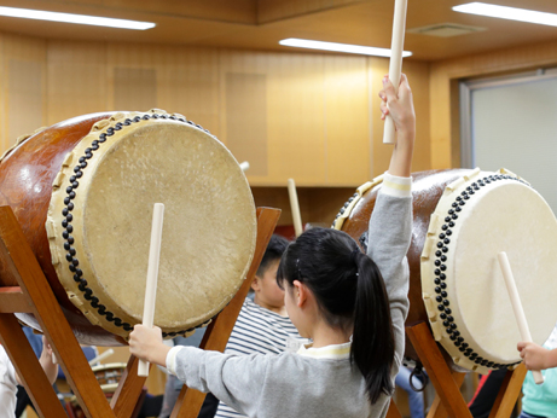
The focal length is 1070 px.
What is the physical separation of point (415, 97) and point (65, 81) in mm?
2681

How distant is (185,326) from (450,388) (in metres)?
0.87

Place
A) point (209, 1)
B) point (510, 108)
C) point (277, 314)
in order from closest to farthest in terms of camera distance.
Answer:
point (277, 314) → point (209, 1) → point (510, 108)

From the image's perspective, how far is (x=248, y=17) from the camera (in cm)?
716

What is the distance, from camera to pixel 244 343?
3.02 metres

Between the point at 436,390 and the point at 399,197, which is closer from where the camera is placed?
the point at 399,197

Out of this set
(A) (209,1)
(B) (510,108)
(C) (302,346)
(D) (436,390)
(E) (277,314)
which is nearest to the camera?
(C) (302,346)

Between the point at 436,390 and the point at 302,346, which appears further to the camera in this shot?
the point at 436,390

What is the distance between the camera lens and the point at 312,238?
185cm

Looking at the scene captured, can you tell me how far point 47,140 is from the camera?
6.96ft

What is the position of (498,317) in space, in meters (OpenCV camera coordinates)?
(0.56, 0.27, 2.70)

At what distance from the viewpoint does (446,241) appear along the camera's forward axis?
2621mm

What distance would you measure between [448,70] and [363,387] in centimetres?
691

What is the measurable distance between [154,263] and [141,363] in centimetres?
27

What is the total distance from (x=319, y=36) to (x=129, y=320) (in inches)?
224

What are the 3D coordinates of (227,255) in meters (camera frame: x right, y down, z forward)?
(-0.10, 0.10, 2.20)

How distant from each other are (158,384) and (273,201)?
1.90 meters

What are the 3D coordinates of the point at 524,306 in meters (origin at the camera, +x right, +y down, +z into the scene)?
(0.64, 0.25, 2.76)

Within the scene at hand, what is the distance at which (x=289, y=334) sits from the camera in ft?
10.1

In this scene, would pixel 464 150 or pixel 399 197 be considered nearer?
pixel 399 197

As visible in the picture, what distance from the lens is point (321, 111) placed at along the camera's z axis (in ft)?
26.8

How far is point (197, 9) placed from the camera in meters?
6.93

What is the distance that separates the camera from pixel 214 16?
7.00 m
